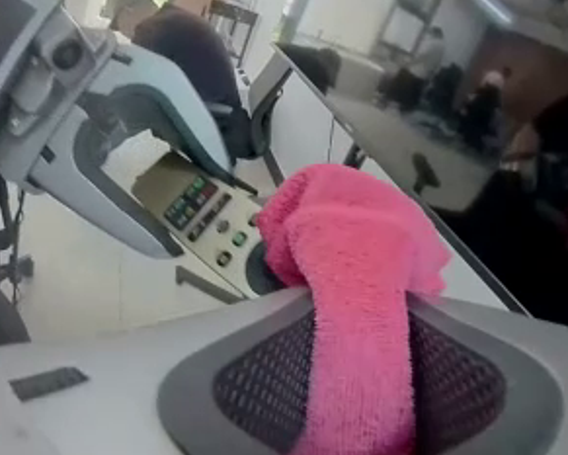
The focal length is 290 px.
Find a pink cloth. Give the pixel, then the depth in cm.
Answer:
[348,330], 9.0 cm

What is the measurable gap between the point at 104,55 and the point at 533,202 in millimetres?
362

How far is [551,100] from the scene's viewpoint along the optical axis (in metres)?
0.181

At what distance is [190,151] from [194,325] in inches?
5.13

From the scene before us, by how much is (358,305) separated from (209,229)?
10.2 cm

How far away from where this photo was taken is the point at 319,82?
576mm

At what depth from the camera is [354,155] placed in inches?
27.65

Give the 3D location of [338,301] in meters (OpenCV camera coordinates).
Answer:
(0.017, 0.024, 0.096)

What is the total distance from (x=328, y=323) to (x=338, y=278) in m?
0.016

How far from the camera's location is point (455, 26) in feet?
0.867

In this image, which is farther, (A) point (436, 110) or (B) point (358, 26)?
(B) point (358, 26)

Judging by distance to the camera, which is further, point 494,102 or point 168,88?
point 494,102

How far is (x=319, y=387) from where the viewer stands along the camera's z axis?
0.317 feet

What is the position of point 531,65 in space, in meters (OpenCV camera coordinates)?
(0.239, -0.150, 0.191)

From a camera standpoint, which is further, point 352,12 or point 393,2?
point 352,12

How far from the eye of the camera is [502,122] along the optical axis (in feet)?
0.766

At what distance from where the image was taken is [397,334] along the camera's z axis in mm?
89

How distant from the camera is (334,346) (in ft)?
0.300
